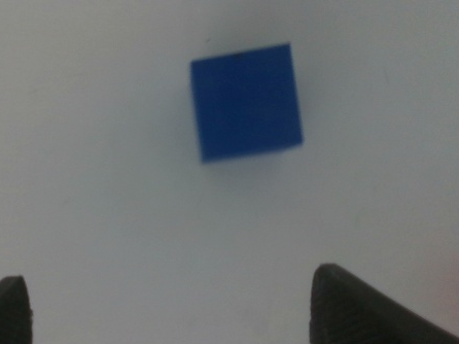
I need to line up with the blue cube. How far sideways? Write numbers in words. right by thirty-eight millimetres
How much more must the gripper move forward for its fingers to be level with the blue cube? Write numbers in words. one hundred twenty-four millimetres
